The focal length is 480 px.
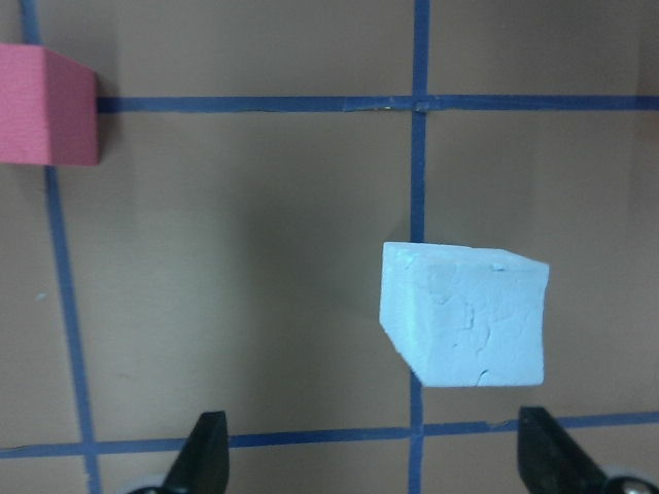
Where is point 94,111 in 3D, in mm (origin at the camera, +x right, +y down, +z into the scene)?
(-154, -85, 304)

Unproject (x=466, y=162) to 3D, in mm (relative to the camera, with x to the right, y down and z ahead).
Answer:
(87, -57, 326)

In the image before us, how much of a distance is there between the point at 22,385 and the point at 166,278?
0.428 feet

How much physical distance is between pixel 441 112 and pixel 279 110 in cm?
10.6

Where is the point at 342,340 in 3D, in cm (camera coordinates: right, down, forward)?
(0.3, 6.8, 34.9)

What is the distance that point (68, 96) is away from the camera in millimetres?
273

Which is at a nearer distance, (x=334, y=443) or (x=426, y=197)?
(x=426, y=197)

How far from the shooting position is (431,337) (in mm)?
244

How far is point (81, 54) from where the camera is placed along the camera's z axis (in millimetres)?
297

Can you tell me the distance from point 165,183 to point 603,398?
362 mm

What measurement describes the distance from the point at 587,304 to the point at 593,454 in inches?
5.07

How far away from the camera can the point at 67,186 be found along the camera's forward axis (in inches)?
12.39

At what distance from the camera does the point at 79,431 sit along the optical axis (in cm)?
34.9

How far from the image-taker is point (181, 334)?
341 mm

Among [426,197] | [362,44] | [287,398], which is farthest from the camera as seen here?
[287,398]

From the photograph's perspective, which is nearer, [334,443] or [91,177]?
[91,177]

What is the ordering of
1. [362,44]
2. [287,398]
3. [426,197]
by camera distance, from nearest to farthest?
[362,44]
[426,197]
[287,398]

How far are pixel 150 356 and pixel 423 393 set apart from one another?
0.659ft

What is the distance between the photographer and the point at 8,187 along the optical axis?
312 millimetres

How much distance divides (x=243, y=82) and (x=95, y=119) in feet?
0.32

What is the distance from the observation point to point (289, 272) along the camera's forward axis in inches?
13.22

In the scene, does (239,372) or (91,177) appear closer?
(91,177)

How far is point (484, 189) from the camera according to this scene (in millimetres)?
331
